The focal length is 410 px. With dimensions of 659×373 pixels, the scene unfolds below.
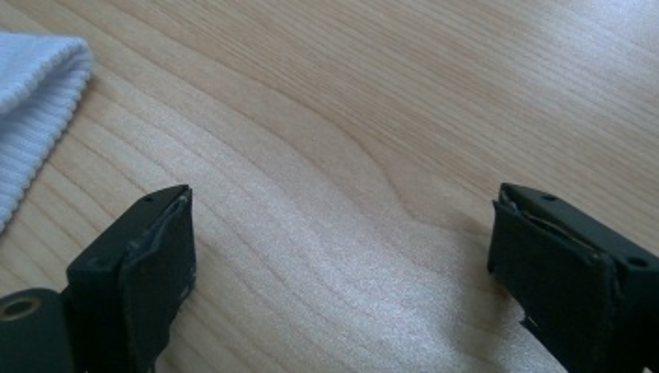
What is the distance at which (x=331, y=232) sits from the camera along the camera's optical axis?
108 mm

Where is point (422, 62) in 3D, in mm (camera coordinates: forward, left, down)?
(135, -30, -41)

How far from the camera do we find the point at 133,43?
0.440ft

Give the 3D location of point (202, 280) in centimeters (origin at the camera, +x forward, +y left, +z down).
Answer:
(10.1, 3.2, 2.4)

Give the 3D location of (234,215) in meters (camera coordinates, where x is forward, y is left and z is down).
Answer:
(0.109, 0.026, 0.008)

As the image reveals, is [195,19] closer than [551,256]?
No

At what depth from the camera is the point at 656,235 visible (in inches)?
4.39

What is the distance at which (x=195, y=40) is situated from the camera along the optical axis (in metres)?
0.136

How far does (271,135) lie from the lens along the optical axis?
0.395ft

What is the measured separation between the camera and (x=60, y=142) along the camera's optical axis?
0.116m

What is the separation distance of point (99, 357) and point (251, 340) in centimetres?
3.9

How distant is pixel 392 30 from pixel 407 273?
3.30 inches

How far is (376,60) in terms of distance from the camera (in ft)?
0.441

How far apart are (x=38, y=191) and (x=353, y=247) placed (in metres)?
0.090

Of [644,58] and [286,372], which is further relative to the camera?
[644,58]

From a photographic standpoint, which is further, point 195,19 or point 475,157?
point 195,19

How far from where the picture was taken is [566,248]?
69mm

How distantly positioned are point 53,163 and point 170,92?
0.040 m

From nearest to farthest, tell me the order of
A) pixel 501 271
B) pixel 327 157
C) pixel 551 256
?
pixel 551 256
pixel 501 271
pixel 327 157

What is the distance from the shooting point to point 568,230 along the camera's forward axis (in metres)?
0.071

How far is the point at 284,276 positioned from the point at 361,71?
0.070 m

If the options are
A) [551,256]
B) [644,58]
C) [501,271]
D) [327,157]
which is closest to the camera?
[551,256]

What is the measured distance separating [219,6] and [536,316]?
0.443 feet
